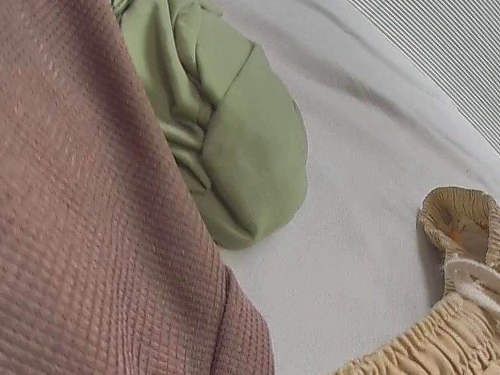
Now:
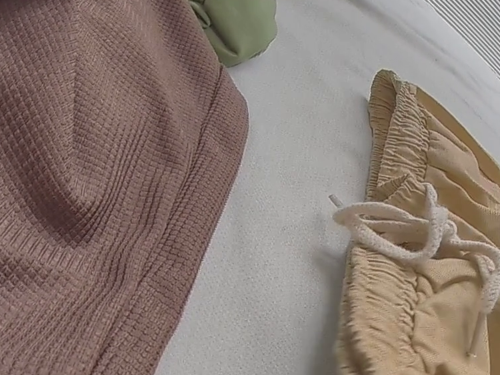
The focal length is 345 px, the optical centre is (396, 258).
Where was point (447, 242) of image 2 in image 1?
moved
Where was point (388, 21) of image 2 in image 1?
[417, 130]
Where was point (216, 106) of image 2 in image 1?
[221, 365]
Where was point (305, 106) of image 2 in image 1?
[345, 299]
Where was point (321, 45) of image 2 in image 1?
[355, 182]
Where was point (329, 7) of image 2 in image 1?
[359, 121]
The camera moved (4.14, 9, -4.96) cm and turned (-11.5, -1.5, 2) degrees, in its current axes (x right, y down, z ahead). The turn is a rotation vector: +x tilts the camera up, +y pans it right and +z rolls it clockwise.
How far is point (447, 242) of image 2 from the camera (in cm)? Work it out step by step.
Match in image 1: it moved, so can't triangulate
Depth ≈ 15.9 cm
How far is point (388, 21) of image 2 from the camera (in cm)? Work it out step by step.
Match in image 1: (417, 130)
Lens distortion: too large to triangulate
Depth ≈ 42.9 cm
